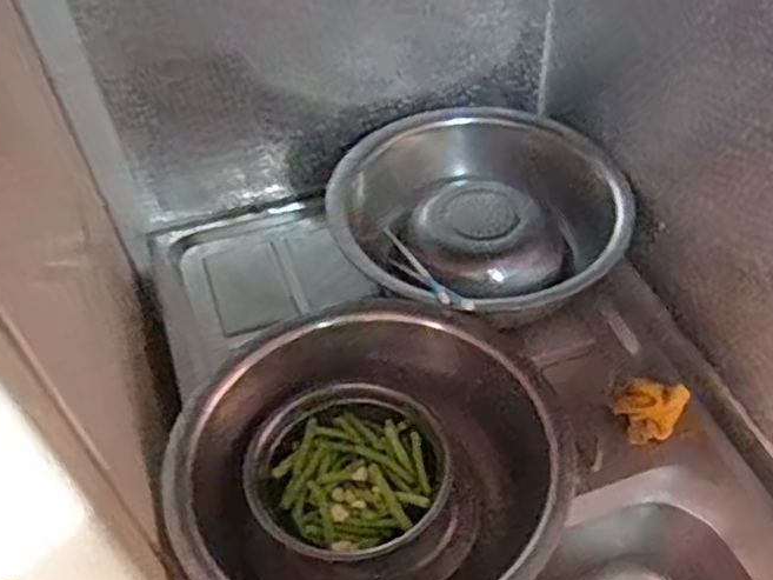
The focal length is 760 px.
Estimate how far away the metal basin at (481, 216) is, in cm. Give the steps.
Edge pixels: (325, 216), (636, 216)
Actual span ≈ 35.9 cm
Apparent span = 636 − 325 = 311 px
Depth = focal length × actual span ÷ apparent span = 760 × 35.9 ÷ 311 = 87.7 cm
